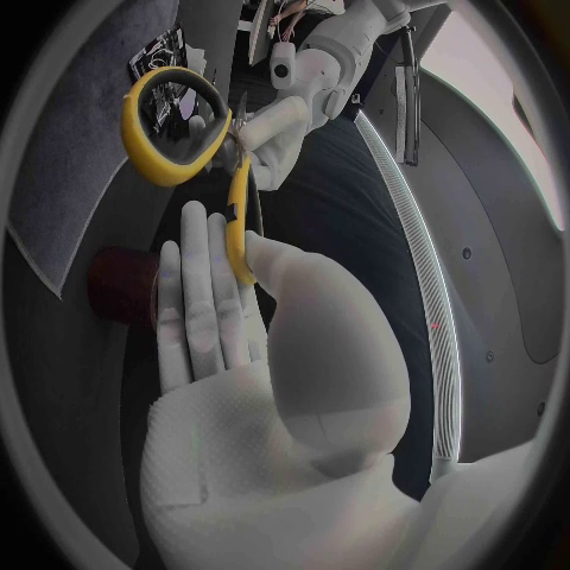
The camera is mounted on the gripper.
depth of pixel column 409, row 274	1197 millimeters
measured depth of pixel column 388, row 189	1630 millimeters
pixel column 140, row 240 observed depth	227 millimeters
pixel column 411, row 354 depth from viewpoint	912 millimeters
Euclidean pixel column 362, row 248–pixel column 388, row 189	1245 millimeters
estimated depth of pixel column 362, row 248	1049 millimeters
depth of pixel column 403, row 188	1436 millimeters
